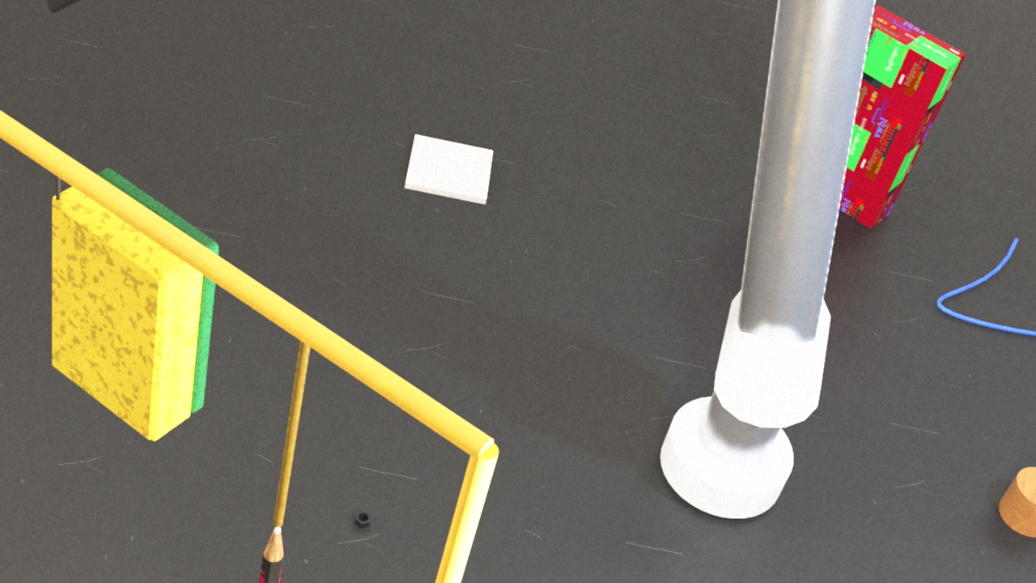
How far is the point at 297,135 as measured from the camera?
1245 mm

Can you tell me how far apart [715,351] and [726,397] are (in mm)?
191

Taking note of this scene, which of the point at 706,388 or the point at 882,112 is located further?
the point at 882,112

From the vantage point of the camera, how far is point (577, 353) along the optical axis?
3.679ft

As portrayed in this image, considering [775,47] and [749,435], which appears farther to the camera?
[749,435]

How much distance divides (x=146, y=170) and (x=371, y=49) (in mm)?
273

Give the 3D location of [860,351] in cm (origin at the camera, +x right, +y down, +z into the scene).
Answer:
(27.3, 4.7, 119.0)

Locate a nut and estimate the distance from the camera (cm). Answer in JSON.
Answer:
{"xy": [365, 516], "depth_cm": 96.6}

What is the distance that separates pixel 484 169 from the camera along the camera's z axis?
1.254 m

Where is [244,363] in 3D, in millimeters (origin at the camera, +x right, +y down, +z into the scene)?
(-192, 51, 1045)

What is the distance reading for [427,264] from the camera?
1160mm

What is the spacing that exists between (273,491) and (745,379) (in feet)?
1.026

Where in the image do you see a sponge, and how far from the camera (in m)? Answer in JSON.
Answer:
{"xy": [129, 312], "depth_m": 0.517}

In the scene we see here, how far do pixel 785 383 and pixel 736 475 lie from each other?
0.320 feet

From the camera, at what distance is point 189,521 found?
0.938 m

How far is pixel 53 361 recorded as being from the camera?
22.26 inches

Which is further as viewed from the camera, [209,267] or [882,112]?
[882,112]

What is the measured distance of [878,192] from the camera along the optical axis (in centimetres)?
129.0

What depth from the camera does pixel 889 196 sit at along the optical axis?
1296 mm
